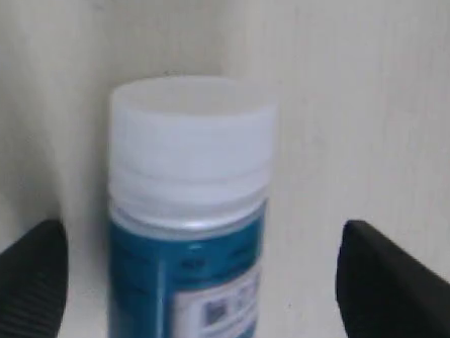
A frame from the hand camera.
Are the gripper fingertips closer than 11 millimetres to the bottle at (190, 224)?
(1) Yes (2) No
(2) No

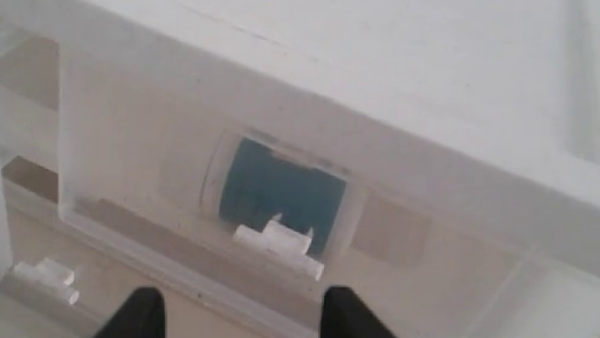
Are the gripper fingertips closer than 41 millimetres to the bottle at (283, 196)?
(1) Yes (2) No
(2) No

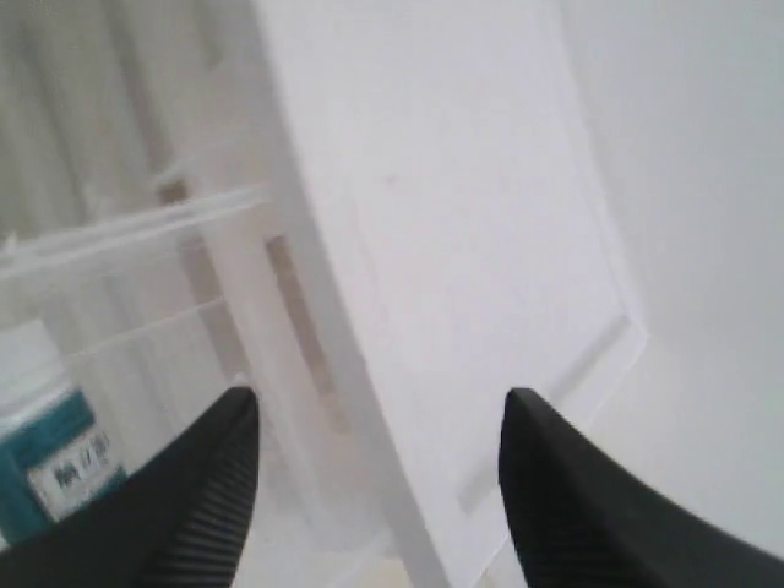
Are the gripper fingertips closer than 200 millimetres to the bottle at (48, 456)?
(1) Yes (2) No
(1) Yes

